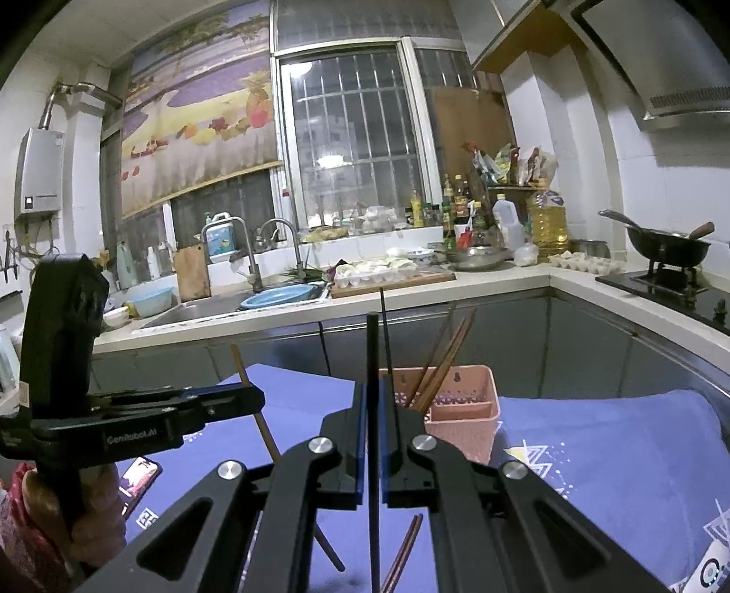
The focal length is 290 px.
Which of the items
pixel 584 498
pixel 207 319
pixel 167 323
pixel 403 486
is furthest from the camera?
pixel 167 323

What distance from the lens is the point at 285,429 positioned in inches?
18.01

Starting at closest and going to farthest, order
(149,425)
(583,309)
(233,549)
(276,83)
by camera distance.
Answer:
1. (233,549)
2. (149,425)
3. (583,309)
4. (276,83)

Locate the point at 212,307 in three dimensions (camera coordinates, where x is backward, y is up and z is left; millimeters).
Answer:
(-1106, -36, 636)

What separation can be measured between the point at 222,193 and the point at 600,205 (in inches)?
69.85

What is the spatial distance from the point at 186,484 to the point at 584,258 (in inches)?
49.61

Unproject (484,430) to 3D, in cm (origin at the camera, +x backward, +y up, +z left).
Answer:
(-28.5, -15.0, -13.5)

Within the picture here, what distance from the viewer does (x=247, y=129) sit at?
1.222m

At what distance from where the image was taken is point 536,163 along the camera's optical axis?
3.447 ft

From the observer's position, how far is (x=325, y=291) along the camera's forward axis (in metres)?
0.967

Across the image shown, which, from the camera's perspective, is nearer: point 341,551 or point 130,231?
point 341,551

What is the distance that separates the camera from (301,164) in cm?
140.5

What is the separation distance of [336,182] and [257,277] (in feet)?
2.156

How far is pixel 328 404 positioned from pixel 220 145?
138.3cm

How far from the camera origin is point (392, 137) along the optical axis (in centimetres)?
142.8

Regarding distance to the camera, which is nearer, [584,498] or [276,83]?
[584,498]

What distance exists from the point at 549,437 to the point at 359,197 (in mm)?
1394

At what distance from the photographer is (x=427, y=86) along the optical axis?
4.301 feet

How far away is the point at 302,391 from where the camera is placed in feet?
1.903

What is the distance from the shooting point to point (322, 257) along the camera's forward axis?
51.38 inches

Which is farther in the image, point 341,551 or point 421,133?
point 421,133

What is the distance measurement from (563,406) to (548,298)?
54.9 cm

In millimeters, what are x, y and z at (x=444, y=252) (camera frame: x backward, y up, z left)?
(-1084, 172, -305)
